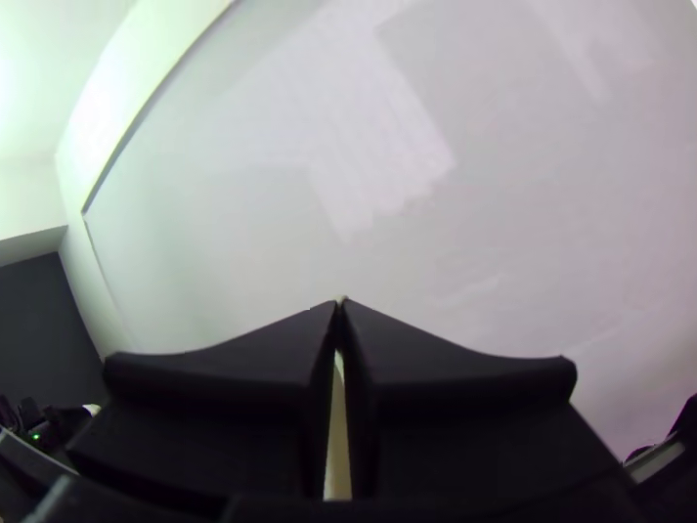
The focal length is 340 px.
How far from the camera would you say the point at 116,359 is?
0.039m

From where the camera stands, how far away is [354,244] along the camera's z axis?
1.983ft

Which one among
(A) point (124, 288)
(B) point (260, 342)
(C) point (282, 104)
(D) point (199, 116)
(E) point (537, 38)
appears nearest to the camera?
(B) point (260, 342)

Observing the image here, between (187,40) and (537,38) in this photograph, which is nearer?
(537,38)

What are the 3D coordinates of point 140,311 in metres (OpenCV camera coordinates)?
(-0.695, 0.188, 0.970)

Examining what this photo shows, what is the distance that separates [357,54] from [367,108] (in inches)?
4.12

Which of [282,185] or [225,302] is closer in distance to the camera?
[282,185]

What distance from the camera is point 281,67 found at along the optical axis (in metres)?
0.563

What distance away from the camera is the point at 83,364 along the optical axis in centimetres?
121.5

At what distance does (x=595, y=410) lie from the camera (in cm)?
48.9

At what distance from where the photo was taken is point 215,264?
75.5 cm

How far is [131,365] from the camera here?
38 millimetres

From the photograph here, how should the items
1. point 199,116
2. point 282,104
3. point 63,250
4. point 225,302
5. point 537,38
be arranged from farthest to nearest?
1. point 63,250
2. point 225,302
3. point 199,116
4. point 282,104
5. point 537,38

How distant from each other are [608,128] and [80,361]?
6.675ft

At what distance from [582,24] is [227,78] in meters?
0.708

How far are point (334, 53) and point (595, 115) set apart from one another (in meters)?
0.465

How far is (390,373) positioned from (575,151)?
0.541m

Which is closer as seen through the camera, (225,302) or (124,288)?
(225,302)

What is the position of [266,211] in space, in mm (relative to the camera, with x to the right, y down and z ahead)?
(-166, -99, 659)

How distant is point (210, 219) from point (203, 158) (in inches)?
5.56

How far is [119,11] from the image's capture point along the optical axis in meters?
0.663

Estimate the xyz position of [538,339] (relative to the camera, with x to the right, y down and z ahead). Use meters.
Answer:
(0.331, 0.146, 0.514)

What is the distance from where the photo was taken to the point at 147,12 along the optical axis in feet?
2.064
